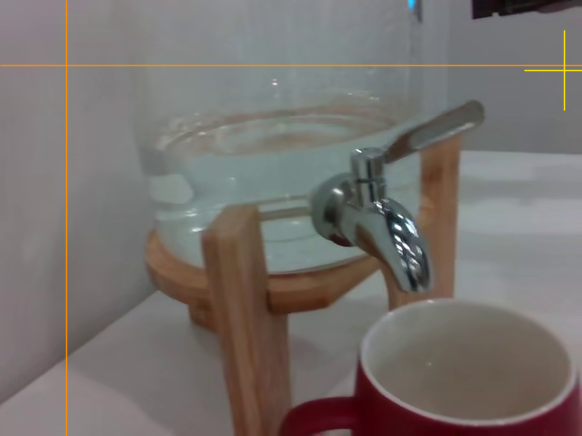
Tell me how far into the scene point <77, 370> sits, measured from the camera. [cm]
37.3
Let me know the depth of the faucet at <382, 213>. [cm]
21.6
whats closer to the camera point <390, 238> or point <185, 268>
point <390, 238>
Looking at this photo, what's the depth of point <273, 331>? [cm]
25.4
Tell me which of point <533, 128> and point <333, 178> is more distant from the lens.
point <533, 128>
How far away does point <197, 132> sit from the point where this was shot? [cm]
27.1
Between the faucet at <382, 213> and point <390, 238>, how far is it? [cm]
1.1
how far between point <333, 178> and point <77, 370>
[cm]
24.0
